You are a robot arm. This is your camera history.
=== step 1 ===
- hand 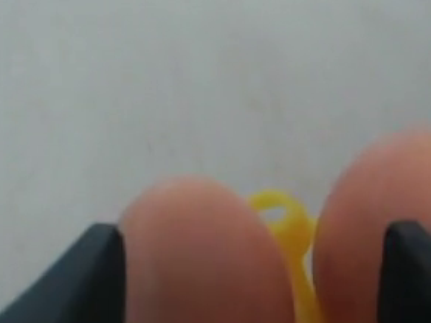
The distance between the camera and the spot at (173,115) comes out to 28 centimeters.
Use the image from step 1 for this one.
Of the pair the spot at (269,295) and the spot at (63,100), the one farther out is the spot at (63,100).
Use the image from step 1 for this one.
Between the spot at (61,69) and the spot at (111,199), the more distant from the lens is the spot at (61,69).
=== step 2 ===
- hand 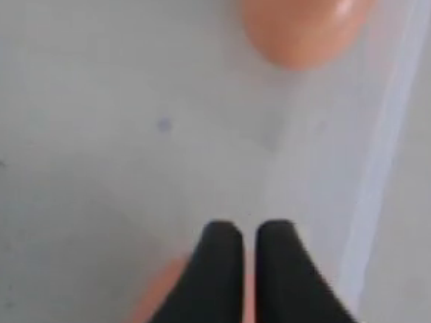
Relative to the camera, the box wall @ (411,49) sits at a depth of 25 centimeters.
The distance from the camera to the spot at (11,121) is 23 centimeters.
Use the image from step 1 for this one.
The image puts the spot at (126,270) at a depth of 12 centimeters.
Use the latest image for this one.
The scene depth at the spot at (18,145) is 23 centimeters.
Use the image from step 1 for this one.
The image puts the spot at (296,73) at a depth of 30 centimeters.
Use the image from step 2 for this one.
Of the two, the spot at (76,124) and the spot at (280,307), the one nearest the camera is the spot at (280,307).
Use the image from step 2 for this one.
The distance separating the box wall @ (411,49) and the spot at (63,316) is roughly 14 centimeters.
